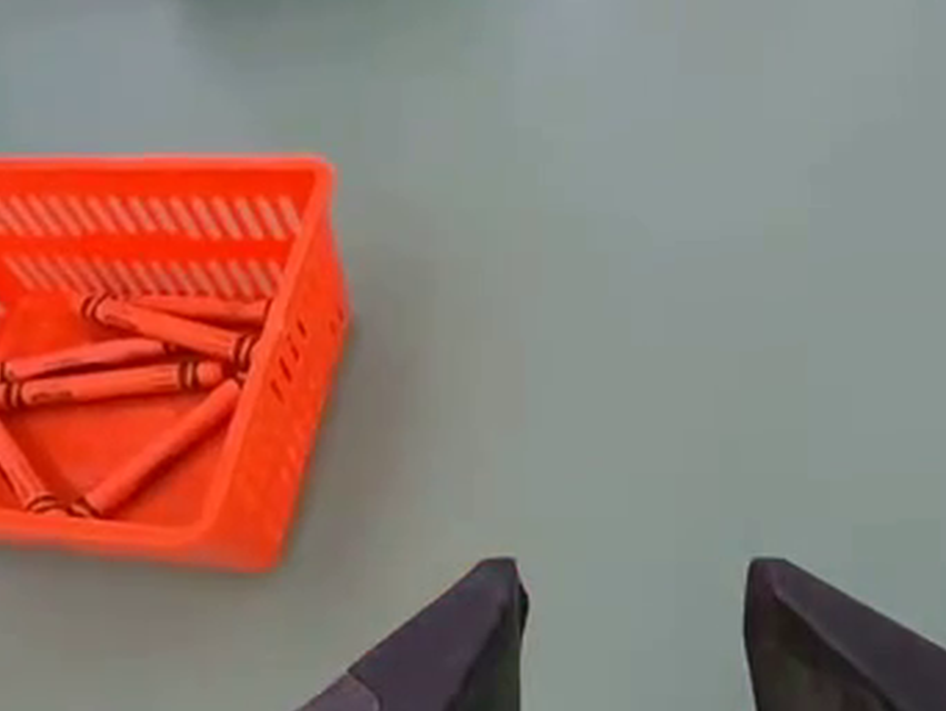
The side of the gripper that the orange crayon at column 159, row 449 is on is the left.
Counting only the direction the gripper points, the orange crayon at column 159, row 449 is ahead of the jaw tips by 14.8 centimetres.
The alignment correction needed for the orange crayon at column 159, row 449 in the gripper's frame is 12.5 centimetres to the left and 3.4 centimetres down.
